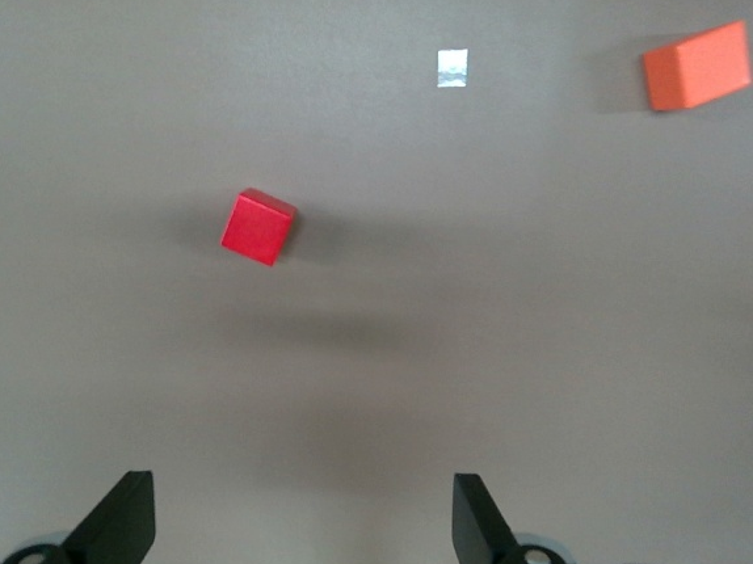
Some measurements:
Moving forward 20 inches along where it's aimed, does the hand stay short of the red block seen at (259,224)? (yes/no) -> No.
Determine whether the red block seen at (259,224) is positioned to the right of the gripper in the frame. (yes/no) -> No.
